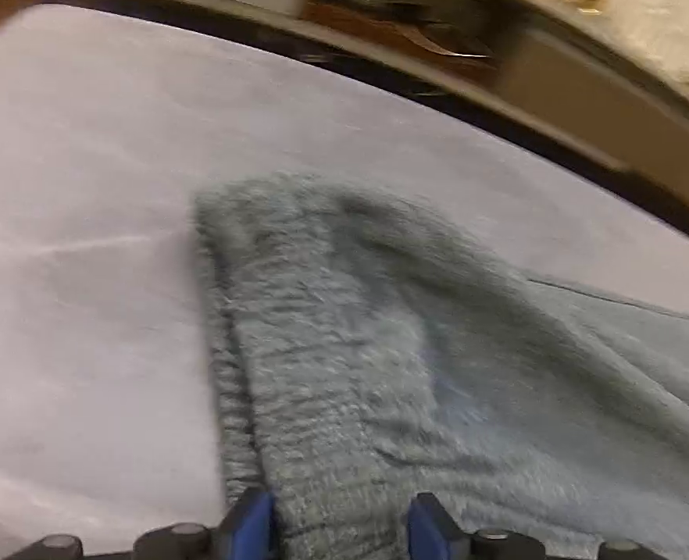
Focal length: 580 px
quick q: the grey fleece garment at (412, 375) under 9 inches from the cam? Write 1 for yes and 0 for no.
1
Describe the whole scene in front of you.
A grey piece of fabric with a gathered, elastic-looking band lies on a pale, smooth surface with a curved dark edge. Beyond that edge is a blurry background with brown and tan areas. Parts of your gripper, dark with blue pieces, show along the bottom of the picture.
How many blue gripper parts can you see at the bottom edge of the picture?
Two
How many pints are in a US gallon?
Eight pints
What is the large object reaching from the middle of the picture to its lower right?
A grey piece of clothing or cloth
